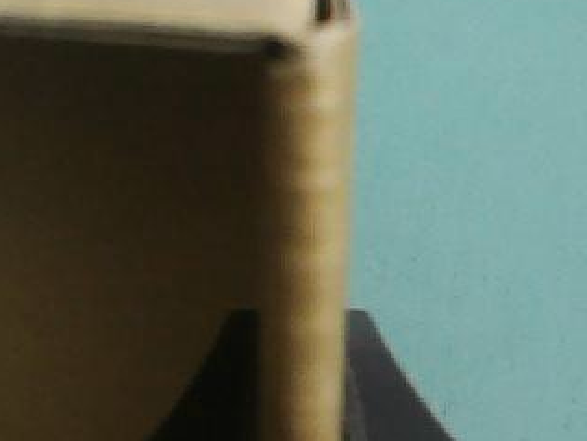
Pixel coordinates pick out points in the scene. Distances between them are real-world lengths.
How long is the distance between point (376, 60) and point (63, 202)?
34.5 centimetres

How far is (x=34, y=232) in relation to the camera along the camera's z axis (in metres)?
0.164

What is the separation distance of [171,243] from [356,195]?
304mm

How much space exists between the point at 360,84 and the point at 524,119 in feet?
0.305

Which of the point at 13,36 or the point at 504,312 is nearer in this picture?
the point at 13,36

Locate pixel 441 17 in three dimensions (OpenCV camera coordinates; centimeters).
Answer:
(8.2, -11.3, 50.1)

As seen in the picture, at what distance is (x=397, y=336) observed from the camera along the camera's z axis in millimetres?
448

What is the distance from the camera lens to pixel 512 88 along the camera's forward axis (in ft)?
1.636

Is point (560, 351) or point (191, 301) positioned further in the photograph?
point (560, 351)

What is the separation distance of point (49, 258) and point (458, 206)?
1.094 feet

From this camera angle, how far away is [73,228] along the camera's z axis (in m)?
0.163

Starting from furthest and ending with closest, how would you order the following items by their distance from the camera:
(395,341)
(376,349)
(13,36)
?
(395,341), (13,36), (376,349)

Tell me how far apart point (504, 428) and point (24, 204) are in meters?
0.335

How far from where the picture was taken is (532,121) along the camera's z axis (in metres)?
0.495

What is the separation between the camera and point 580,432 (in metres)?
0.453

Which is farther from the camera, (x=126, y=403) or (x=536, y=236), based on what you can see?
(x=536, y=236)

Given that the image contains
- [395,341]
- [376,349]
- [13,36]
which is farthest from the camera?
[395,341]

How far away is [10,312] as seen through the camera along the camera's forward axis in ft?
0.548

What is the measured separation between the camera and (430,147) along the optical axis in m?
0.479

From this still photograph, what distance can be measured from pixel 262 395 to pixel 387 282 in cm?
36.0

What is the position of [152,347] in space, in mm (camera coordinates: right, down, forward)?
(-26, 23, 169)

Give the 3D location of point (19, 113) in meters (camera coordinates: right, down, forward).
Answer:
(-0.048, -0.019, 0.158)

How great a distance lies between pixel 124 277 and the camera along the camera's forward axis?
16.6 cm
